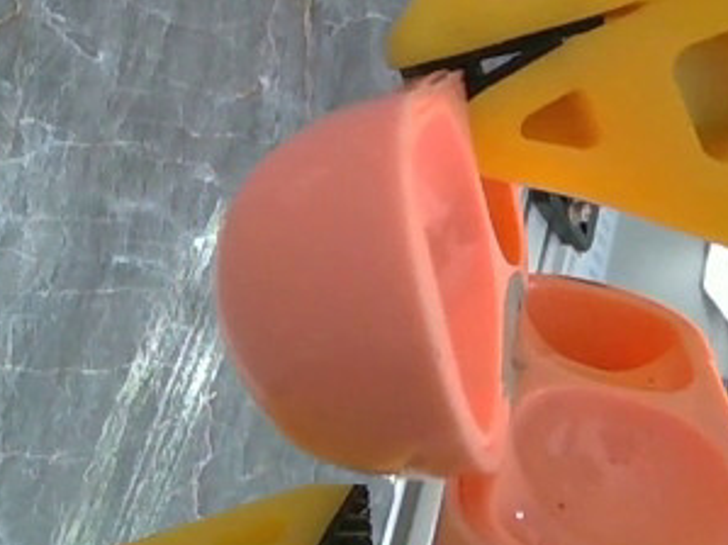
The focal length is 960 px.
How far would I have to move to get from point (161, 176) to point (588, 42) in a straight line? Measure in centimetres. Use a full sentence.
The vector from point (161, 176) to point (588, 42) has a length of 19.2 centimetres.
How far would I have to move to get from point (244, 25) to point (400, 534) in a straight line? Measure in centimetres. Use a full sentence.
The vector from point (244, 25) to point (400, 534) has a length of 18.9 centimetres.
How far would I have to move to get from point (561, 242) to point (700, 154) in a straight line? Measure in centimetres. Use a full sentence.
The vector from point (561, 242) to point (700, 154) has a length of 42.4 centimetres.
